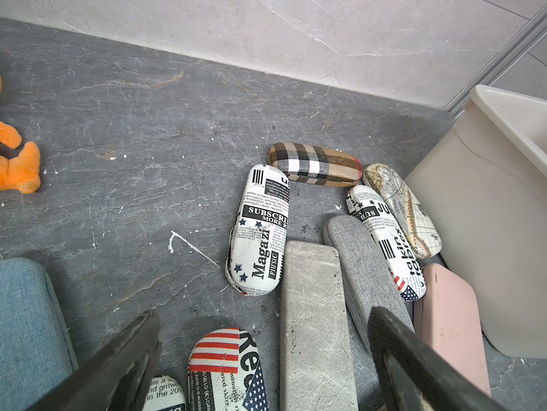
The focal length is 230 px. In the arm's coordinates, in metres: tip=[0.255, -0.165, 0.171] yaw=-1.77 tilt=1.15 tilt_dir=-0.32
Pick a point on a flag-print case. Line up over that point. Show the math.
Flag-print case: pixel (222, 356)
Where the gripper would land: (225, 357)
Error right in the picture ≈ -0.001 m
Error up in the picture ≈ 0.001 m
Picture right, in the arm's axes = (cos(yaw), sin(yaw)) = (cos(-1.77), sin(-1.77)) = (-0.198, -0.980)
Picture up, in the arm's axes = (-sin(yaw), cos(yaw)) = (0.980, -0.198)
Move = error right × picture right + error up × picture up = -0.001 × (-0.198, -0.980) + 0.001 × (0.980, -0.198) = (0.001, 0.001) m
Target = tip + move = (0.255, -0.165) + (0.001, 0.001) = (0.256, -0.164) m
Distance to move = √(0.001² + 0.001²) = 0.001 m
Already lined up (within 0.02 m)? 0.001 < 0.02, so yes
